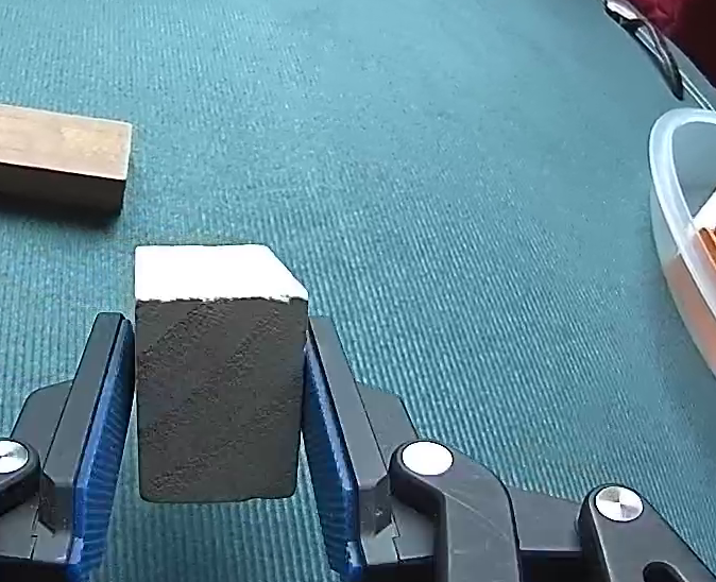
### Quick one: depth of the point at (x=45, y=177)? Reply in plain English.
The distance between the camera and the point at (x=45, y=177) comes out to 0.18 m.

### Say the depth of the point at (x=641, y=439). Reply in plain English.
The camera sees the point at (x=641, y=439) at a depth of 0.21 m.

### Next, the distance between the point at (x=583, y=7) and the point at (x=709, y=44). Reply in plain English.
Measured in 3D, the distance from the point at (x=583, y=7) to the point at (x=709, y=44) is 0.15 m.

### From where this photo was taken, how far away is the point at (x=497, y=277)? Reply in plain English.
From the lens, the point at (x=497, y=277) is about 0.24 m away.

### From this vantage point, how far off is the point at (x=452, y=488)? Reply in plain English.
The point at (x=452, y=488) appears at a camera distance of 0.08 m.

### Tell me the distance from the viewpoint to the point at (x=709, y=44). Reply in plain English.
The depth of the point at (x=709, y=44) is 0.51 m.

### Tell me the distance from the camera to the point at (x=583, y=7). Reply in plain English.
The estimated depth of the point at (x=583, y=7) from the camera is 0.47 m.

